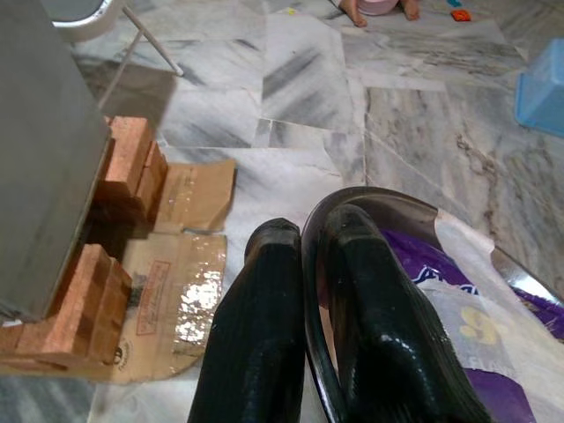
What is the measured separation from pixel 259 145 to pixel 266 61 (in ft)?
1.379

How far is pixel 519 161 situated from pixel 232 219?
0.938 m

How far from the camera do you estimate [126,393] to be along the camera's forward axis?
0.737m

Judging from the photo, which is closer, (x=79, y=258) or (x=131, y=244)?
(x=79, y=258)

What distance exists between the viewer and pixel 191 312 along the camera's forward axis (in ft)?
2.705

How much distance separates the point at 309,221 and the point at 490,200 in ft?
3.726

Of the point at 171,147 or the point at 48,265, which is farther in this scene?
the point at 171,147

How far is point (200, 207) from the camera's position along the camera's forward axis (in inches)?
37.98

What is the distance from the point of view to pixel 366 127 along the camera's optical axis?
118.8 centimetres

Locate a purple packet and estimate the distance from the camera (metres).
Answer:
[500,396], 0.108 metres

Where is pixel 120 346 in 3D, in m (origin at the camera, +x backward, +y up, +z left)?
(-0.777, -0.311, 0.368)

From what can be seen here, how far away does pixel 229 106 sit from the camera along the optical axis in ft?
3.929

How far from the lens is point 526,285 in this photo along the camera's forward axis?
0.180 meters

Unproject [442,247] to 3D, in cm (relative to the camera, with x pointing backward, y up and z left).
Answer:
(-16.9, -2.0, -7.3)

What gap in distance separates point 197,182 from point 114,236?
10.24 inches

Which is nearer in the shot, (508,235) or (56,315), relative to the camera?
(56,315)

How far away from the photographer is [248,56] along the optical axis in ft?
4.414

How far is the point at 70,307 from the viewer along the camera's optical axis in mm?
631
